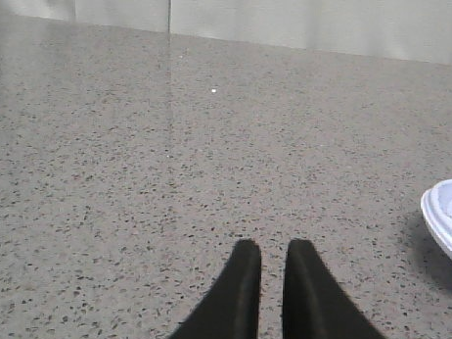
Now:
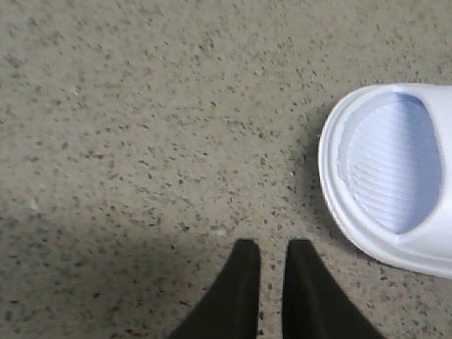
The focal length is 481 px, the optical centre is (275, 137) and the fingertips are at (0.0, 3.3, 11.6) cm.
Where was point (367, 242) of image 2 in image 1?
out of view
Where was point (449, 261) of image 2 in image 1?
out of view
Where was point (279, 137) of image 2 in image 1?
[384, 229]
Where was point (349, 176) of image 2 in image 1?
out of view
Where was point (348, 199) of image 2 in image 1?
out of view
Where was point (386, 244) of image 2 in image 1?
out of view
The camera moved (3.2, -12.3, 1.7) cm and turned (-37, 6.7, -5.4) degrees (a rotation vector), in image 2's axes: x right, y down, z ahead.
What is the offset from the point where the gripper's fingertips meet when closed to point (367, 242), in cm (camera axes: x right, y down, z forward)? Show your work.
Match in image 1: out of view, so can't triangulate
Depth ≈ 20.3 cm
Right of the camera = (x − centre x) × depth ÷ focal length = (367 − 275) × 20.3 ÷ 481 = 3.9 cm
Down from the camera = (y − centre y) × depth ÷ focal length = (242 − 137) × 20.3 ÷ 481 = 4.4 cm
From the fingertips = (right, down, depth) − fingertips = (3.9, 4.4, 20.3) − (0.0, 3.3, 11.6) = (3.9, 1.1, 8.7) cm
Would the fingertips close on that exact spot? no
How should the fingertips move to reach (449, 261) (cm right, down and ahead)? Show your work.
Match in image 1: out of view, so can't triangulate
Depth ≈ 21.0 cm
Right of the camera = (x − centre x) × depth ÷ focal length = (449 − 275) × 21.0 ÷ 481 = 7.6 cm
Down from the camera = (y − centre y) × depth ÷ focal length = (261 − 137) × 21.0 ÷ 481 = 5.4 cm
From the fingertips = (right, down, depth) − fingertips = (7.6, 5.4, 21.0) − (0.0, 3.3, 11.6) = (7.6, 2.1, 9.4) cm
Would the fingertips close on that exact spot? no
